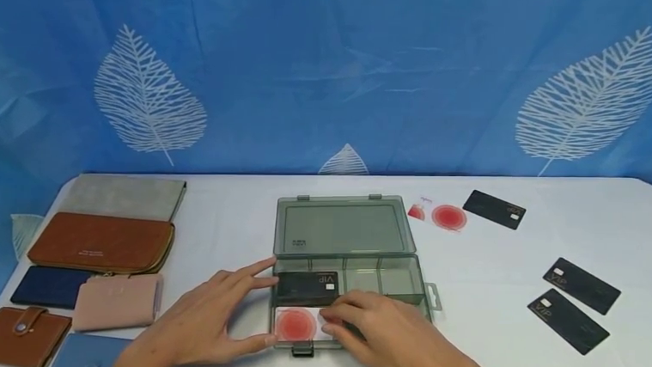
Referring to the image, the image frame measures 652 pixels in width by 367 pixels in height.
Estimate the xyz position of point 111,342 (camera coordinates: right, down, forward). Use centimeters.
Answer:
(-27.0, 22.3, 47.4)

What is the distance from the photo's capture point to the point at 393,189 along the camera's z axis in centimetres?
68.5

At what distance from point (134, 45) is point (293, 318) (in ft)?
1.43

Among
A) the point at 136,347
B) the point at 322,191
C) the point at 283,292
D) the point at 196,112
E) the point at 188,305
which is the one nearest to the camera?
the point at 136,347

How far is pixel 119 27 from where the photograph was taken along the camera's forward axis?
0.50 metres

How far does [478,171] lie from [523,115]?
13.0 cm

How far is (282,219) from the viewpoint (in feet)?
2.04

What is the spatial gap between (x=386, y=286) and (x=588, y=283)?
275mm

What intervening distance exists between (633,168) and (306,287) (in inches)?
22.47

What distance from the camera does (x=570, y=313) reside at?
52.8 cm

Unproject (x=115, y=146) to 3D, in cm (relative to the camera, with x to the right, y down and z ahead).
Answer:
(-34.1, -6.7, 64.4)

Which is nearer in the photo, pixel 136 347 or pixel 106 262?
pixel 136 347

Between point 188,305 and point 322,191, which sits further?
point 322,191

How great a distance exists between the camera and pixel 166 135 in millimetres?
619

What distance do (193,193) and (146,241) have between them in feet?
0.42

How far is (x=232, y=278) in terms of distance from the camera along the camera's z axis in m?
0.49

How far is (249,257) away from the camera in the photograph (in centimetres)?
56.1

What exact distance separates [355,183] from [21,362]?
0.54 meters

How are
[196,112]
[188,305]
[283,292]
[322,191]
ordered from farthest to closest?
1. [322,191]
2. [196,112]
3. [283,292]
4. [188,305]

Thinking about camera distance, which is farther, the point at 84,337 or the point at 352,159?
the point at 352,159

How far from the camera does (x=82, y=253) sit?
54.8cm

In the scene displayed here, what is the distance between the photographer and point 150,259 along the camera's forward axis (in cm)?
54.7

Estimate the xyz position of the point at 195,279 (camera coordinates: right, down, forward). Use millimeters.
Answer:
(-183, 149, 545)
